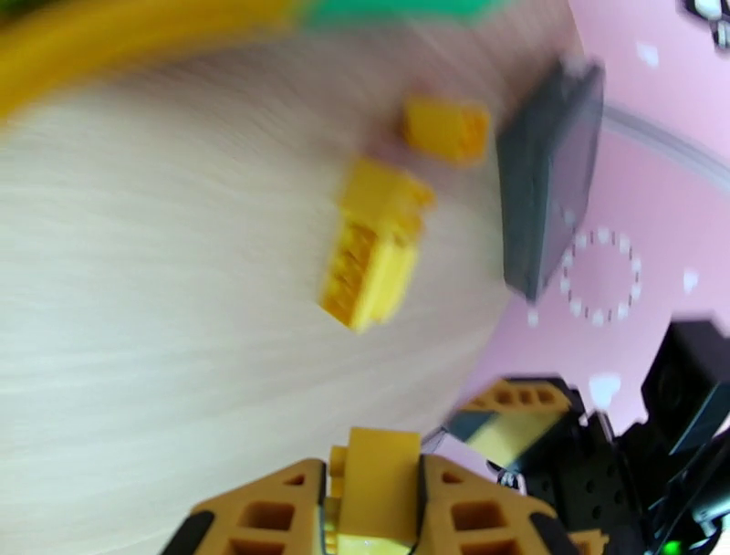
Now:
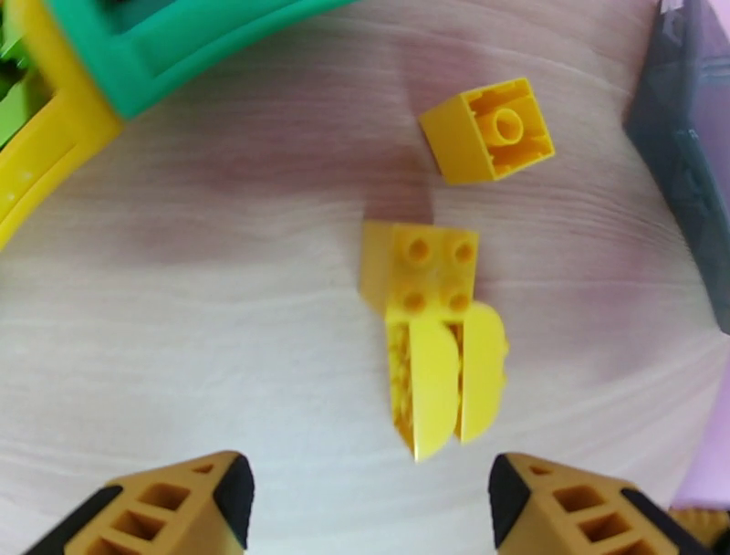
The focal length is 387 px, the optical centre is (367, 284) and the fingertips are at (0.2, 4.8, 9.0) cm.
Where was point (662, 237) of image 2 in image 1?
[490, 213]
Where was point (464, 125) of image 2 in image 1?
[452, 121]
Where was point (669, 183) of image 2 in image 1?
[511, 183]
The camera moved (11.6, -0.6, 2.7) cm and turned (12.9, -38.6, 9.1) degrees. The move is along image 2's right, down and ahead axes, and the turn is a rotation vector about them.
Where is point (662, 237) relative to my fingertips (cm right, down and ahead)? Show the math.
Match in image 1: (490, 213)
Lens distortion: too large to triangulate
Estimated depth ~ 21.0 cm
Right of the camera ~ 21.3 cm
Down from the camera ~ -3.4 cm
From the fingertips = (right, down, depth) - fingertips = (21.3, -3.4, 21.0) - (0.2, 4.8, 9.0) = (21.1, -8.2, 12.0) cm
Would closing now pinch that exact spot? no
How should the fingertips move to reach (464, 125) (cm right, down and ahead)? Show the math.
Match in image 1: (452, 121)
Lens distortion: small
With the camera's turn undone = (452, 121) rotated by (-12.9, 38.6, -9.1) degrees = (773, 127)
Shift in x = 773 - 464 = 309 px
Pixels from centre = 773 - 367 = 406 px
Depth = (focal length * move right - pixels from centre * move ahead) / shift = (387 * 11.6 - 406 * 2.7) / 309 = (4489.2 - 1096.2) / 309 = 3393 / 309 = 11.0 cm
Right of the camera ~ 3.0 cm
Down from the camera ~ -5.0 cm
From the fingertips = (right, down, depth) - fingertips = (3.0, -5.0, 11.0) - (0.2, 4.8, 9.0) = (2.8, -9.8, 2.0) cm
Would closing now pinch that exact spot? no
